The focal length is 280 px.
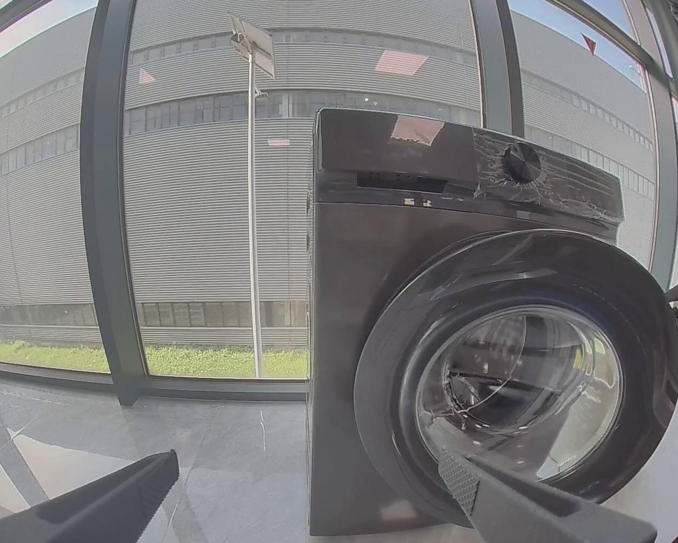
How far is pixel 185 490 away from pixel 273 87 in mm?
1244

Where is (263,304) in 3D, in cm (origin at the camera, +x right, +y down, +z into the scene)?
(-27.1, 11.6, 97.8)

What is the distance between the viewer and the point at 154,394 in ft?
2.96

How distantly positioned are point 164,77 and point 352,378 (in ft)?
3.73

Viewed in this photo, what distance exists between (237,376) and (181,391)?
232 mm

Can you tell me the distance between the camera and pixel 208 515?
1.535ft

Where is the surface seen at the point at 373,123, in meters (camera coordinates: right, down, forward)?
(0.045, -0.179, 0.329)

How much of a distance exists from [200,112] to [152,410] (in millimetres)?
1091

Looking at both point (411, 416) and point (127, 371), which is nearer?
point (411, 416)

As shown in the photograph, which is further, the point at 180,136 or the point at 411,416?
the point at 180,136

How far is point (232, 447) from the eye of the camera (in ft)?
2.35

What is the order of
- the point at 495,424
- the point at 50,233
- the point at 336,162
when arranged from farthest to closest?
1. the point at 50,233
2. the point at 495,424
3. the point at 336,162

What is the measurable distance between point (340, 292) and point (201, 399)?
2.982ft

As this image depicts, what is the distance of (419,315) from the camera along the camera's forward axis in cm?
34.9

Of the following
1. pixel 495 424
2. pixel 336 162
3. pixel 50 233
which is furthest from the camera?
pixel 50 233

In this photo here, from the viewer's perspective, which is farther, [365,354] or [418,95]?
[418,95]

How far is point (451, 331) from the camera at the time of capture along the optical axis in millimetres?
365

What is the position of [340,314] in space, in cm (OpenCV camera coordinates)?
(0.2, 5.5, 36.3)

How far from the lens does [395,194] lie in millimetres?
344

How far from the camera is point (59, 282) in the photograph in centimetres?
82.7

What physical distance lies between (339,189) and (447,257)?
151 millimetres

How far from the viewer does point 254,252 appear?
94.0cm

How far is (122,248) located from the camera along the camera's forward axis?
2.783 feet
